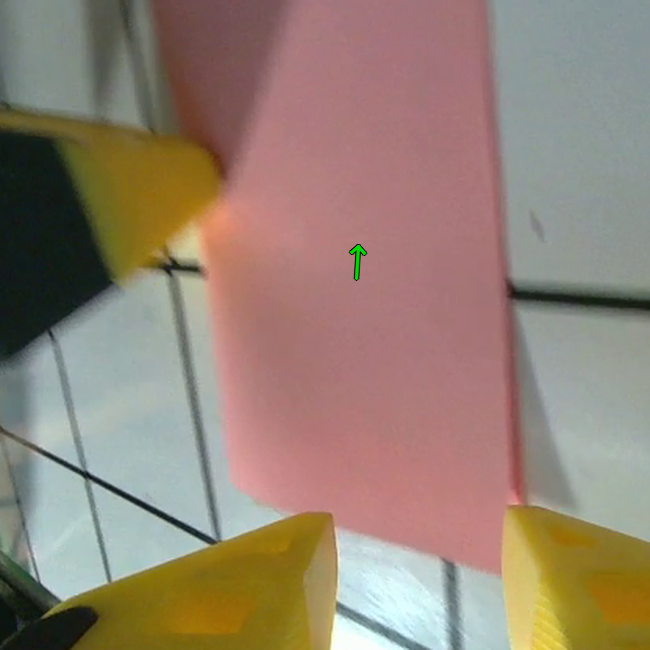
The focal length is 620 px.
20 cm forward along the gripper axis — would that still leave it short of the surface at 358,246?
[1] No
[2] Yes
1
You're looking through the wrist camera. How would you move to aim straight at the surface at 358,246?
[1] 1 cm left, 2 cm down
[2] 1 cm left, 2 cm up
2
